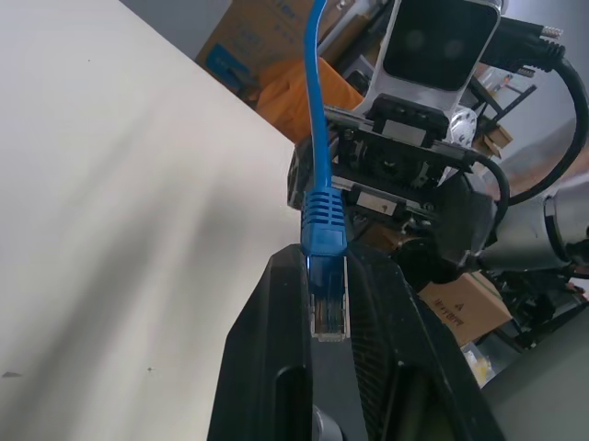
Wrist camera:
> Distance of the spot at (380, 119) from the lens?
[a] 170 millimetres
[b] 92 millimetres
a
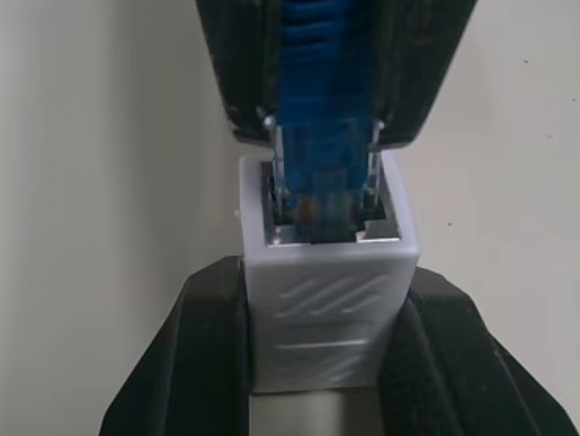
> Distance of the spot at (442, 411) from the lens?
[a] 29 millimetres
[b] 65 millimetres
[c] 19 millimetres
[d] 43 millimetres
b
